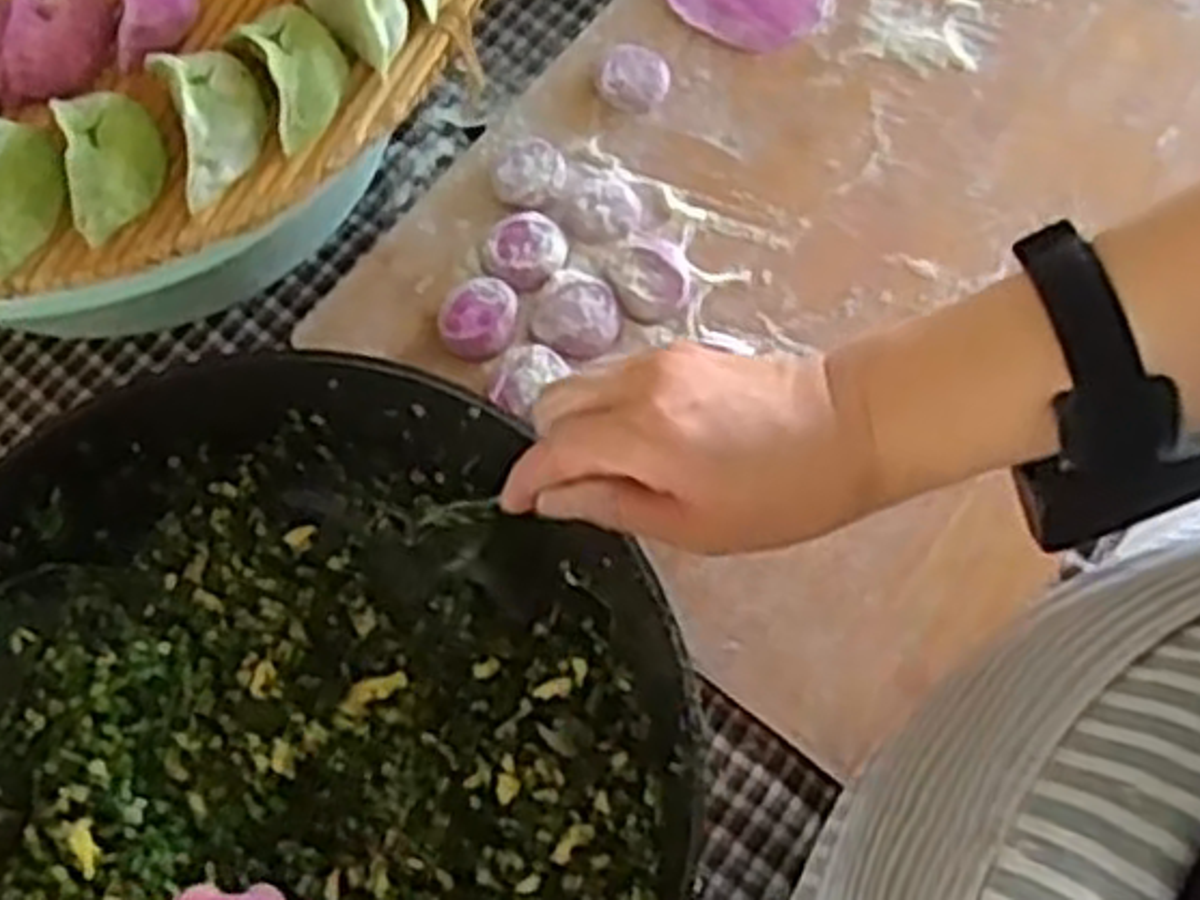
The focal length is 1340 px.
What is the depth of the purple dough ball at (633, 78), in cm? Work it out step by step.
Endpoints: (595, 78), (672, 78)
True size ≈ 4.0 cm
Apparent size = 672 − 595 = 77 px
Distance = focal length × true size / apparent size = 1340 × 4.0 / 77 = 69.6 cm
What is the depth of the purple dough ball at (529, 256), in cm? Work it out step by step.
Endpoints: (492, 225), (559, 270)
True size ≈ 4.0 cm
Apparent size = √((559 − 492)² + (270 − 225)²) = 81 px
Distance = focal length × true size / apparent size = 1340 × 4.0 / 81 = 66.2 cm
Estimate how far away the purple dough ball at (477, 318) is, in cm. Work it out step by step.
Endpoints: (478, 276), (478, 362)
True size ≈ 4.3 cm
Apparent size = 362 − 276 = 86 px
Distance = focal length × true size / apparent size = 1340 × 4.3 / 86 = 67.0 cm
